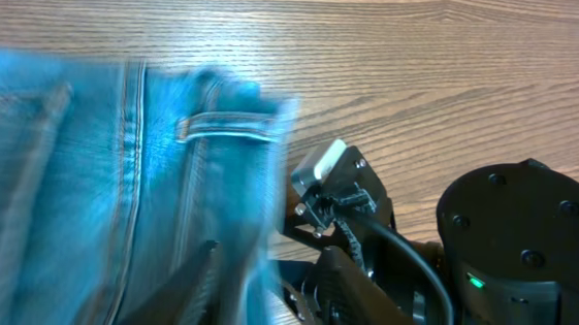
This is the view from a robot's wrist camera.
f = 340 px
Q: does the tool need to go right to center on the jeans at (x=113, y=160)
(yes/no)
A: No
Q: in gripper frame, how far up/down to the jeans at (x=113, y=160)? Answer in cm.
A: Down by 5.8 cm
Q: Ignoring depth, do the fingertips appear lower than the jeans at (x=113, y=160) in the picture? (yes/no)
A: Yes
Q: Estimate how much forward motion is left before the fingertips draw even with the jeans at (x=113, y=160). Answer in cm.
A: 15.8 cm
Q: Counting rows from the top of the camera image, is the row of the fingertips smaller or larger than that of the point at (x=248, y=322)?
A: Smaller
